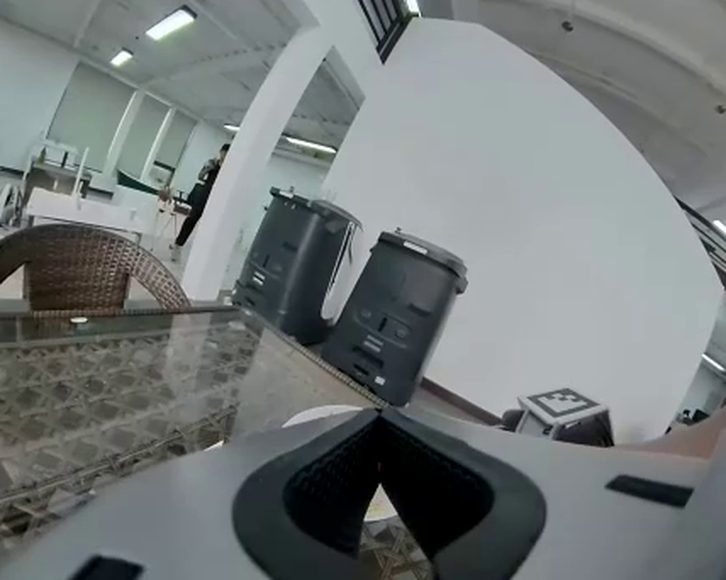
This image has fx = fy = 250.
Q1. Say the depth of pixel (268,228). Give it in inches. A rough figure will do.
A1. About 62 inches from the camera.

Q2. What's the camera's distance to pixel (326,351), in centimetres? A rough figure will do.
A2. Estimated at 148 centimetres.

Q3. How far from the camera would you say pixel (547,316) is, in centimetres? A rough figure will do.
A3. Somewhere near 171 centimetres.

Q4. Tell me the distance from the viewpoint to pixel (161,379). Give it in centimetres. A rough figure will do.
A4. It's roughly 27 centimetres from the lens.

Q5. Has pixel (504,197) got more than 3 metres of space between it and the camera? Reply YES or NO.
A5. NO

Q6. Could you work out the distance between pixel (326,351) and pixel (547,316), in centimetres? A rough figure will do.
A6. They're about 166 centimetres apart.

